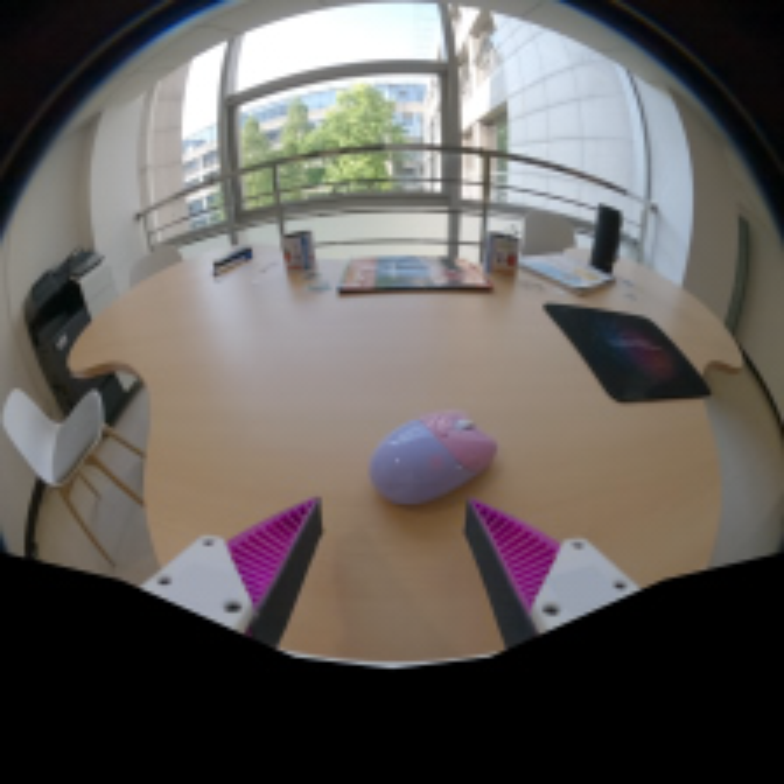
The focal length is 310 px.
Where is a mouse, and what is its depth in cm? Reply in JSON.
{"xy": [425, 460], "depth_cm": 20.6}
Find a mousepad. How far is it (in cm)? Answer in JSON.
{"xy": [631, 355], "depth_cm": 35.8}
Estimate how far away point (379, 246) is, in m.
1.831
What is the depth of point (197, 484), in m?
0.221
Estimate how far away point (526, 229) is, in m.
1.244
